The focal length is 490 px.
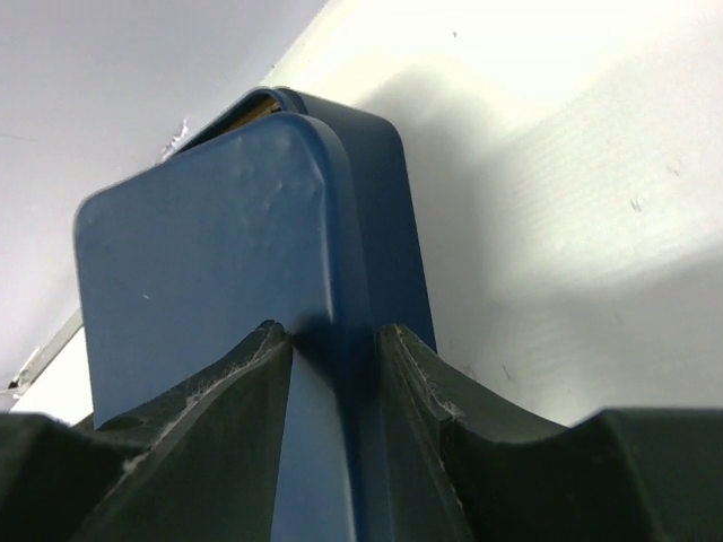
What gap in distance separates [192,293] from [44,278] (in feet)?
1.304

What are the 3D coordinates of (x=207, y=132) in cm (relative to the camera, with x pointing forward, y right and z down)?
(20.4, -6.5, -5.9)

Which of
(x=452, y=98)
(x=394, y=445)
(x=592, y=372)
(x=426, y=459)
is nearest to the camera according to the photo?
(x=426, y=459)

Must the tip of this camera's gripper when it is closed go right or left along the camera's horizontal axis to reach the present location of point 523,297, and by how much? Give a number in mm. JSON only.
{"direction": "right", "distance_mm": 64}

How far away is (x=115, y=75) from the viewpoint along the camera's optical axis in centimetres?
27.3

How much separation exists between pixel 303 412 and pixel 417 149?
4.50 inches

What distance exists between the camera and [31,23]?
0.222 metres

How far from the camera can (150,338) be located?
0.198m

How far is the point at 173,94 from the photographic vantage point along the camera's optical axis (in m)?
0.302

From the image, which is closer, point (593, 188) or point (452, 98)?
point (593, 188)

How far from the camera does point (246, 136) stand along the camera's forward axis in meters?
0.157

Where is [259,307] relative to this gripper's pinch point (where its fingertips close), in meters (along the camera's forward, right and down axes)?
(0.008, -0.024, -0.006)

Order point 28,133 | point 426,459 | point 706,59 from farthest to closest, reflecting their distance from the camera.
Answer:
point 28,133 > point 706,59 > point 426,459

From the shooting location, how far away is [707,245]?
13.4 centimetres

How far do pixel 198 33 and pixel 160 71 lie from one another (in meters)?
0.035

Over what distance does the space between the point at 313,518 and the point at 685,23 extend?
179mm

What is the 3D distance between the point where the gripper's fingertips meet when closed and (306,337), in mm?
9

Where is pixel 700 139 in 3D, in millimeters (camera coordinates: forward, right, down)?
(135, 92, -36)

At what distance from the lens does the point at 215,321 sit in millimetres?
171

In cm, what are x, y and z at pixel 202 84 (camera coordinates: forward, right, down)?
(30.0, -9.9, -11.6)

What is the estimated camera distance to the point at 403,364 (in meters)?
0.106

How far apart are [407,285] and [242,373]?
0.096 metres

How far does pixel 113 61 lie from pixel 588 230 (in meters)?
0.255

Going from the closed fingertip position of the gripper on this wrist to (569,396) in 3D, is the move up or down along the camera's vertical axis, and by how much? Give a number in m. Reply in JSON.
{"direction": "down", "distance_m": 0.022}

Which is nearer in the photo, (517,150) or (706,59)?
(706,59)

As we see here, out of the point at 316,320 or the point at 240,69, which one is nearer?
the point at 316,320

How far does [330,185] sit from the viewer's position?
0.140 meters
